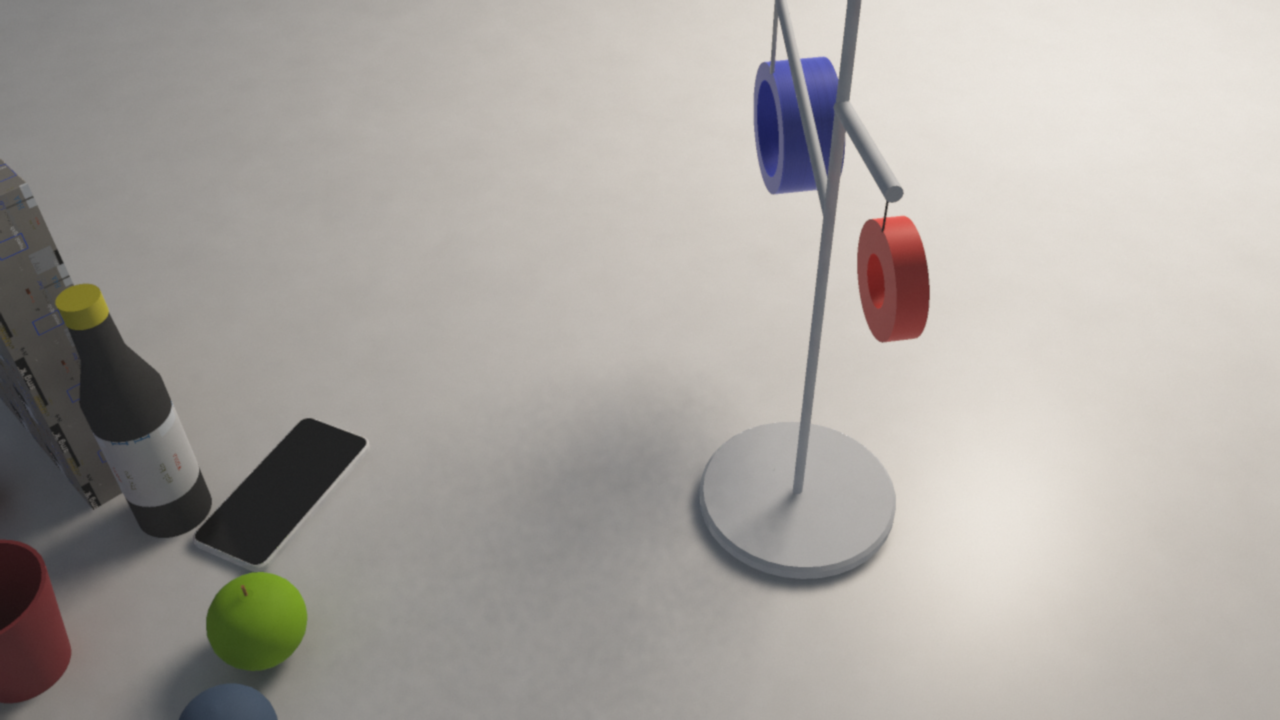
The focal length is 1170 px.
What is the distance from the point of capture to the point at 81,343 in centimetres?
82.5

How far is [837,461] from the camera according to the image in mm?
980

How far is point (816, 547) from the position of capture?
3.006 ft

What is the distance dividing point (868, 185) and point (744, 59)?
0.303 meters

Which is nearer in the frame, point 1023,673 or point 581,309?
point 1023,673

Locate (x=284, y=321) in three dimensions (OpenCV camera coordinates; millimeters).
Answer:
(-346, -37, 1142)

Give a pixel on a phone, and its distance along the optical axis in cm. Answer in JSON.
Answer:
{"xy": [281, 494], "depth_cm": 97.2}

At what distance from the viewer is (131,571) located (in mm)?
928

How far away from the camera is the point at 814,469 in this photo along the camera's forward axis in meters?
0.974

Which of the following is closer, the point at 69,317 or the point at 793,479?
the point at 69,317

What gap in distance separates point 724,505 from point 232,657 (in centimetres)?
38.7

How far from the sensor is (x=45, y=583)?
81.2cm

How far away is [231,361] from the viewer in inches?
43.39

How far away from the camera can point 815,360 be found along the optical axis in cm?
85.2

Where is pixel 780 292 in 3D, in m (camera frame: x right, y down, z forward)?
(0.139, -0.067, 1.161)

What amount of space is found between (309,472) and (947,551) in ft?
1.735

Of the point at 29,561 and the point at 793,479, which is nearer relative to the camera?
the point at 29,561

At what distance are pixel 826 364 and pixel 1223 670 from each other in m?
0.409
